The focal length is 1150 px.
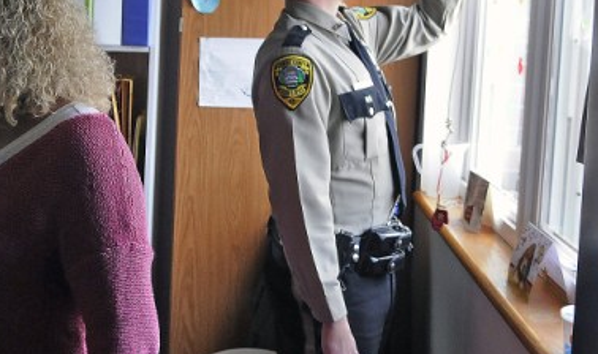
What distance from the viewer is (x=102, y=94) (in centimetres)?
164

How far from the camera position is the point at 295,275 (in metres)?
2.38

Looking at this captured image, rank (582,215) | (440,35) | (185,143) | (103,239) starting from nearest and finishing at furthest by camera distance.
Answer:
(582,215) → (103,239) → (440,35) → (185,143)

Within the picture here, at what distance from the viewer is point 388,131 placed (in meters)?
2.51

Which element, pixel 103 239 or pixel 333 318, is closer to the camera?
pixel 103 239

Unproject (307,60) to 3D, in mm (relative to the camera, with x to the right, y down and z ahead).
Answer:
(17, -238, 2355)

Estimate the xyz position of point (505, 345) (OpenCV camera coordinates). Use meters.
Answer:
(0.40, 0.33, 2.24)

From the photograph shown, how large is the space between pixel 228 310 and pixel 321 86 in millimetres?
1322

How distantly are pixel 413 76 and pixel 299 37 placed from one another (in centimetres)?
123

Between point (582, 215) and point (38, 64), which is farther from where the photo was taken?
point (38, 64)

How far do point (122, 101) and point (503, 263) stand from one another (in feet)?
4.83

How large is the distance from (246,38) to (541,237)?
4.98 ft

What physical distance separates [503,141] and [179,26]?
1297 mm

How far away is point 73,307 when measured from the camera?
61.0 inches

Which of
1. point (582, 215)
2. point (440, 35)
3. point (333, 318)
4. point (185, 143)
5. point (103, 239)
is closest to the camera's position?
point (582, 215)

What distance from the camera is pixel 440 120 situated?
353 cm

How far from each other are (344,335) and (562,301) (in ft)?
1.52

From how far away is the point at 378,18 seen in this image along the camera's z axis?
2793 mm

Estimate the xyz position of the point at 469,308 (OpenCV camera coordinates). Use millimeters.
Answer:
(391, 304, 2654)

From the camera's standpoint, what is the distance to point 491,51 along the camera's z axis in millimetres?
3214

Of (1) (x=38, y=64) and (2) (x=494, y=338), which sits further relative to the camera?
(2) (x=494, y=338)

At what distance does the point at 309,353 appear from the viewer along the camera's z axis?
96.1 inches

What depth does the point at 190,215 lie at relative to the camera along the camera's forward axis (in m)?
3.50
